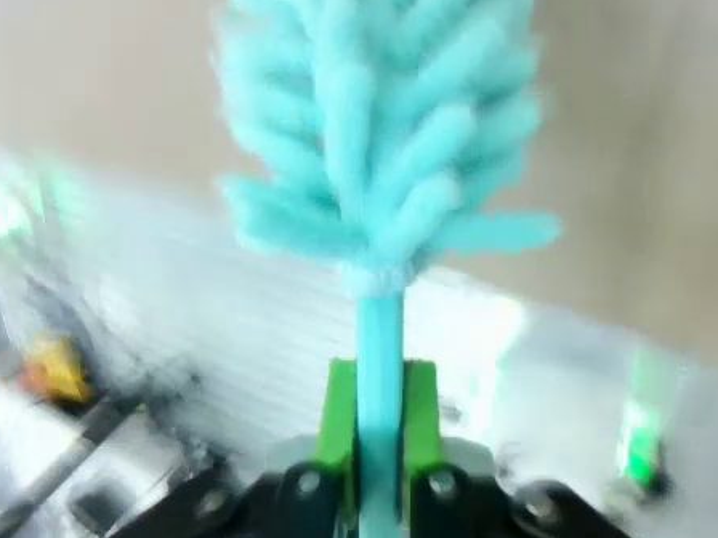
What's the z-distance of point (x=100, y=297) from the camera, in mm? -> 776 mm
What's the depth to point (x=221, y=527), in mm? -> 89 mm
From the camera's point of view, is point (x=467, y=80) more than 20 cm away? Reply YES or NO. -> NO
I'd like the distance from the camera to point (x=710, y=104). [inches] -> 9.6 in
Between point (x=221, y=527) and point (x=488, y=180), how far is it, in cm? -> 7.9 cm
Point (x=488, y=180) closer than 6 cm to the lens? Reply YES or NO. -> NO
